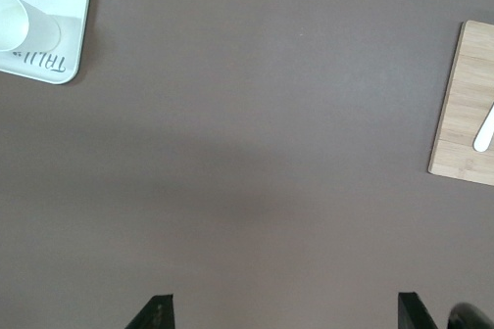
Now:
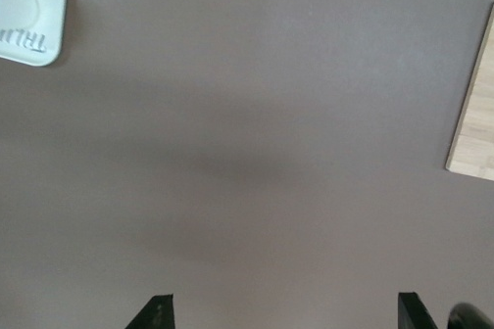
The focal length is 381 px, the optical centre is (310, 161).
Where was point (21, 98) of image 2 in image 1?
[39, 113]
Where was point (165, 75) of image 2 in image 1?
[171, 91]
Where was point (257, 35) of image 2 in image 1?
[254, 54]
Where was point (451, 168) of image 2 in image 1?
[433, 171]
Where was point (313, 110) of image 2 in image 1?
[305, 120]
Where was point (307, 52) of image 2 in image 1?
[299, 68]
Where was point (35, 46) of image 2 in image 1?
[55, 67]
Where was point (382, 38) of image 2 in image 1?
[366, 55]
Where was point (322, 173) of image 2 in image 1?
[315, 178]
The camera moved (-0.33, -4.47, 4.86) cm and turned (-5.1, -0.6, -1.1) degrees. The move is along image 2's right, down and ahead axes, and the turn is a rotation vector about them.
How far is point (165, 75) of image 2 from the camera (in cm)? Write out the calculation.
Same point in image 1: (171, 91)
Lens distortion: small
With the camera's turn undone = (171, 91) rotated by (5.1, 0.6, 1.1) degrees = (174, 53)
Disparity in y = 53 - 75 = -22 px
Pixels from centre = 53 - 161 = -108 px
Depth = (focal length * move down - pixels from centre * move ahead) / disparity = (381 * (-4.47) - (-108) * 4.86) / (-22) = (-1703.07 - (-524.88)) / (-22) = -1178.19 / (-22) = 53.6 cm
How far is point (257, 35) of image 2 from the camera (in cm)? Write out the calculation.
Same point in image 1: (254, 54)
Lens distortion: small
With the camera's turn undone = (254, 54) rotated by (5.1, 0.6, 1.1) degrees = (259, 16)
Disparity in y = 16 - 35 = -19 px
Pixels from centre = 16 - 161 = -145 px
Depth = (focal length * move down - pixels from centre * move ahead) / disparity = (381 * (-4.47) - (-145) * 4.86) / (-19) = (-1703.07 - (-704.7)) / (-19) = -998.37 / (-19) = 52.5 cm
